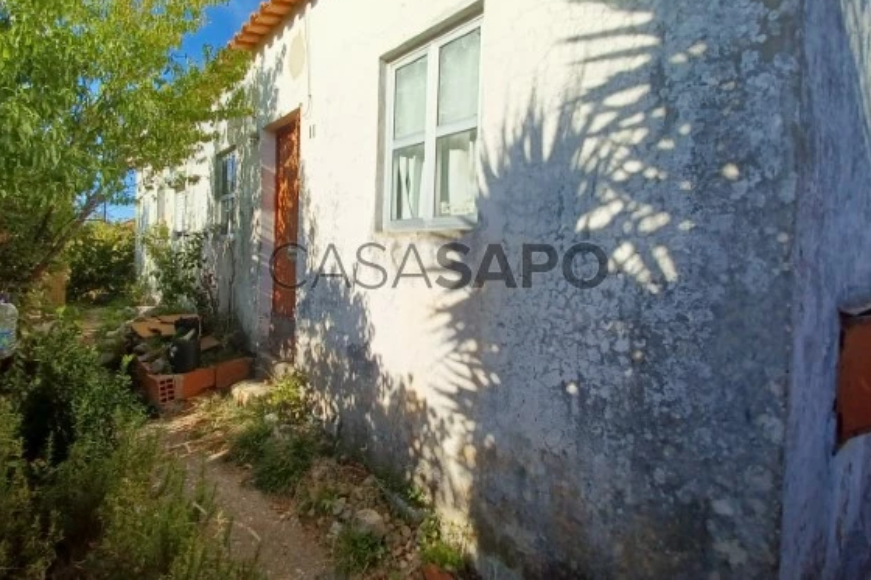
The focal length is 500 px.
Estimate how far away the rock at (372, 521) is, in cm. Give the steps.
Edge pixels: (353, 523), (385, 523)
Physical size ≈ 20.2 cm
Apparent size = 385 - 353 = 32 px
Depth = focal length * physical size / apparent size = 500 * 20.2 / 32 = 315.6 cm
